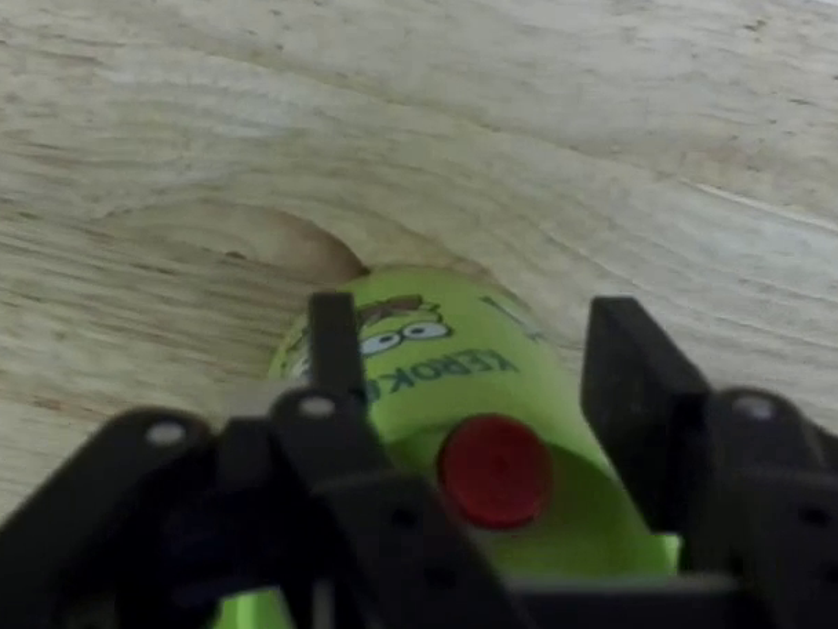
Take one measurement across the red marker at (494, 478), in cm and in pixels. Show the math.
Actual size ~ 1.8 cm
Edges: (494, 414), (494, 530)
Size in pixels = 530 - 414 = 116 px
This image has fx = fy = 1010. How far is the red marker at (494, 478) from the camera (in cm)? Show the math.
Distance = focal length * actual size / size in pixels = 1010 * 1.8 / 116 = 15.7 cm
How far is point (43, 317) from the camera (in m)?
0.28
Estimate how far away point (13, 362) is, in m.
0.28
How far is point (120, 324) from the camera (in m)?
0.28
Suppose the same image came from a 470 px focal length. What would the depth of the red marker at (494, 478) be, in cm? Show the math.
Distance = focal length * actual size / size in pixels = 470 * 1.8 / 116 = 7.3 cm
